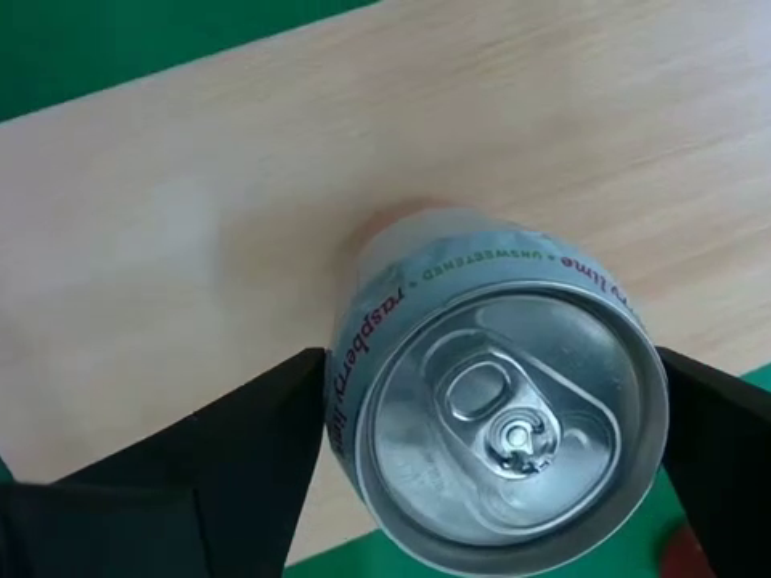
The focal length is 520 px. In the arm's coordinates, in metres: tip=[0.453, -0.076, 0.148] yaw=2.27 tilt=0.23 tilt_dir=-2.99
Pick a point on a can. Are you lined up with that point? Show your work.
Can: pixel (498, 382)
Going straight down, the gripper lands at: (496, 377)
Error right in the picture ~ -0.004 m
Error up in the picture ~ 0.005 m
Picture right, in the arm's axes = (cos(yaw), sin(yaw)) = (cos(2.27), sin(2.27)) = (-0.644, 0.765)
Picture up, in the arm's axes = (-sin(yaw), cos(yaw)) = (-0.765, -0.644)
Move = error right * picture right + error up * picture up = -0.004 * (-0.644, 0.765) + 0.005 * (-0.765, -0.644) = (-0.001, -0.006) m
Target = tip + move = (0.453, -0.076) + (-0.001, -0.006) = (0.452, -0.082) m
Length of the move = sqrt((-0.001)**2 + (-0.006)**2) = 0.006 m
Lined up (within 0.02 m)? 0.006 < 0.02, so yes
